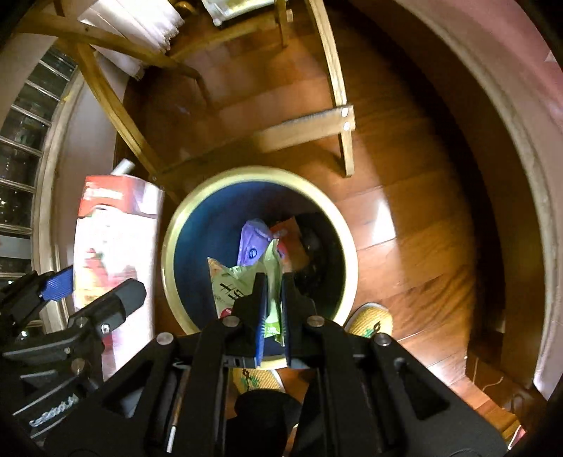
Is the wood floor at (404,211) nearer the camera than the bin at (196,196), or is it the reverse? Answer in a sentence.
That would be the bin.

What's the depth to the spot at (356,57)? Tell me briefly.
About 484 millimetres from the camera.

For this image, determine the depth of the spot at (391,103). Tell me briefly.
Approximately 448 millimetres.

